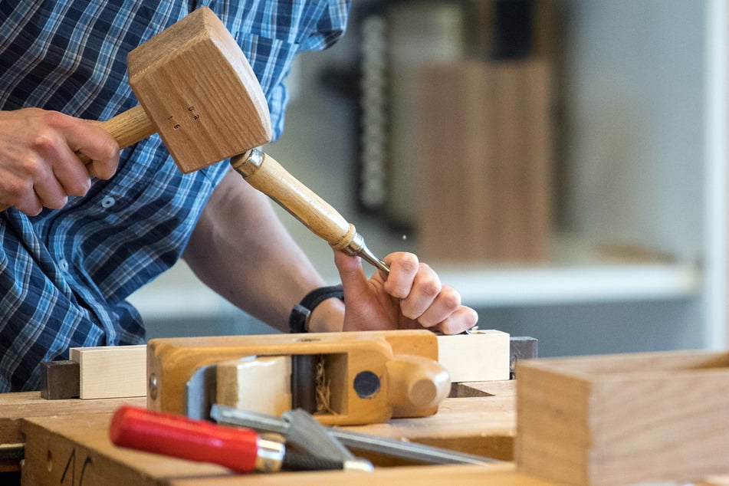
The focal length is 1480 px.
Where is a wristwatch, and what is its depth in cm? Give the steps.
Location: (310, 305)
Endpoints: (288, 327), (340, 284)
Size in the image = √((340 − 288)² + (327 − 284)²) = 67 px
Actual size ≈ 6.2 cm
Depth = focal length × actual size ÷ size in the image = 1480 × 6.2 ÷ 67 = 137.0 cm
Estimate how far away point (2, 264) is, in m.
1.232
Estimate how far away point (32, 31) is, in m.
1.209
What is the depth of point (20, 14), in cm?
120.3
